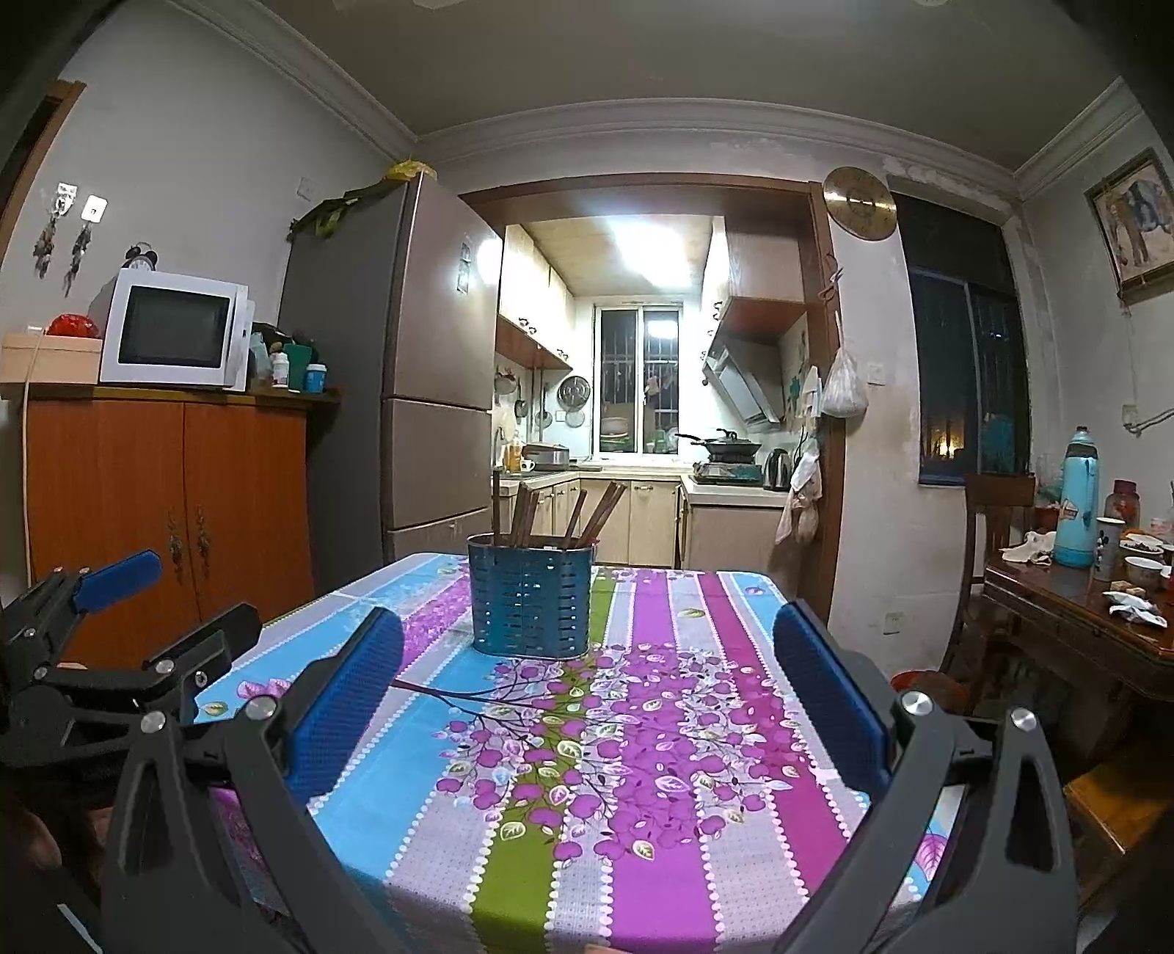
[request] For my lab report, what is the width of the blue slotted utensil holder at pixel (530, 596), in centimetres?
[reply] My estimate is 14.2 centimetres.
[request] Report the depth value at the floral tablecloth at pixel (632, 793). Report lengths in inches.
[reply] Close to 11.3 inches.
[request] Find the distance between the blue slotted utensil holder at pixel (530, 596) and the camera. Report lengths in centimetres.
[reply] The camera is 51.1 centimetres from the blue slotted utensil holder at pixel (530, 596).
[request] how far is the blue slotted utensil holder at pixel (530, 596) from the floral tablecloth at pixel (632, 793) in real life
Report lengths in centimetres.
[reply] ~26.9 centimetres
